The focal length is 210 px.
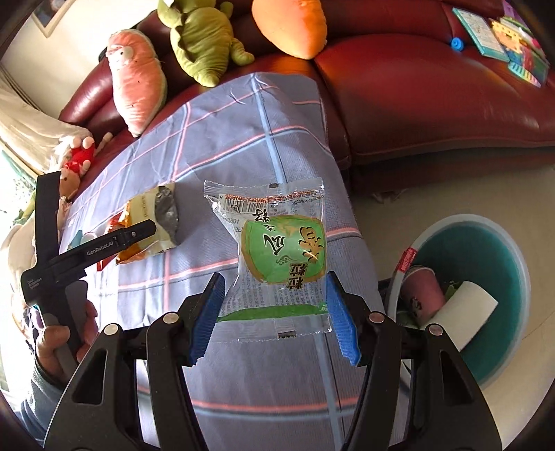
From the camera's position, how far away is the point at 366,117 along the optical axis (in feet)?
1.17

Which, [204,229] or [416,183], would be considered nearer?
[204,229]

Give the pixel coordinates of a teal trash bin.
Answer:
[486, 250]

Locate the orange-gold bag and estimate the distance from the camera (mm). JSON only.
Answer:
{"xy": [142, 209], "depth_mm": 235}

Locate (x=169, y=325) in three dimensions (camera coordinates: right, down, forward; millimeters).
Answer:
(-39, 38, 66)

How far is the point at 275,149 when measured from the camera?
0.832ft

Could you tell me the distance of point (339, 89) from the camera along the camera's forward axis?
0.39 m

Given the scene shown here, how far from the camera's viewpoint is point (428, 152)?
0.38m

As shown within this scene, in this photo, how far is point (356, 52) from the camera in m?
0.44

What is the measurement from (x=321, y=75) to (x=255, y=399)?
2.143 feet

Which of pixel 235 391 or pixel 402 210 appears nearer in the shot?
pixel 235 391

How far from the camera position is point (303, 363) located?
0.15 m

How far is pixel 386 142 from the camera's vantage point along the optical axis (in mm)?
363

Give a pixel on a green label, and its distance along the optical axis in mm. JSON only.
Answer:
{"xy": [281, 257], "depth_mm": 102}

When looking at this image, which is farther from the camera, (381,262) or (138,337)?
(381,262)

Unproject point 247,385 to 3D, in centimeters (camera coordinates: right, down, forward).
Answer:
(-2.4, 14.4, 14.9)

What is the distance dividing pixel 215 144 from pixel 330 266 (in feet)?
0.81

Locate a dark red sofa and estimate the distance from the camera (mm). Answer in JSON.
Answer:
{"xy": [434, 97], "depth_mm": 302}

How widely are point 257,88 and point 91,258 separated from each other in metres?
0.38

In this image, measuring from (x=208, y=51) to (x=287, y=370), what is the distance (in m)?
0.79

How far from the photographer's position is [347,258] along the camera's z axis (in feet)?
0.57
